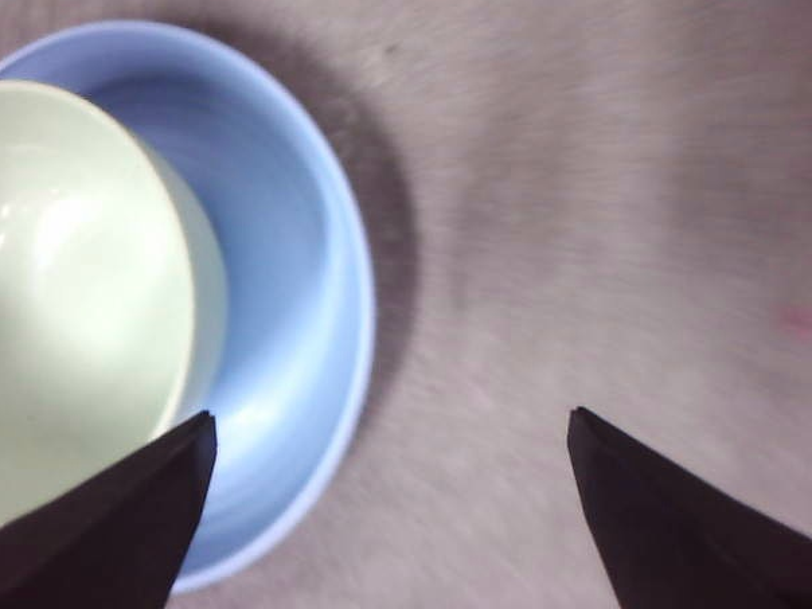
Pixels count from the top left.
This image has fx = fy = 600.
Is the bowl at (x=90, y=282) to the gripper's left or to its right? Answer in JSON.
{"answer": "left"}
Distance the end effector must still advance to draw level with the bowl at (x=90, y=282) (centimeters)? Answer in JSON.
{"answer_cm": 12.3}
